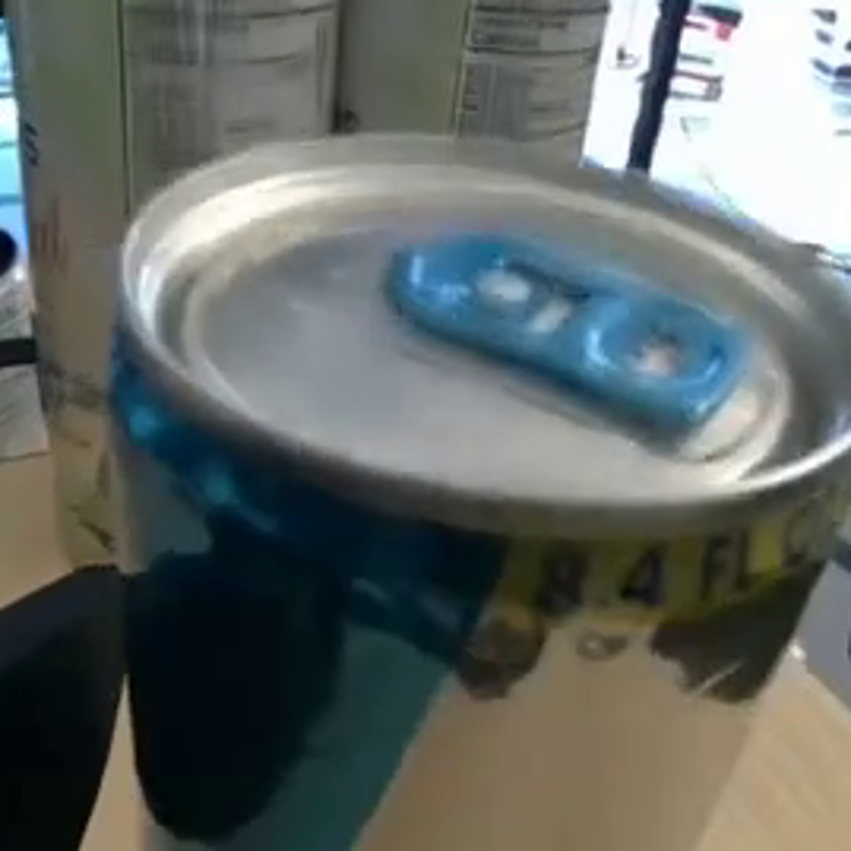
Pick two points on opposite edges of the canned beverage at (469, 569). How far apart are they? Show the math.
Physical size ≈ 4.6 cm
Edge pixels: (131, 569), (817, 569)
Apparent size = 817 - 131 = 686 px
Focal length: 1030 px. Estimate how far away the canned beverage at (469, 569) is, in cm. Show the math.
Depth = focal length × physical size / apparent size = 1030 × 4.6 / 686 = 6.9 cm
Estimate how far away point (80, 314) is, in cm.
18.6
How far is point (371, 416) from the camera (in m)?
0.06
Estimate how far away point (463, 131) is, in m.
0.19
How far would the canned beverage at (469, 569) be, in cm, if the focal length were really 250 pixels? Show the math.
Depth = focal length × physical size / apparent size = 250 × 4.6 / 686 = 1.7 cm
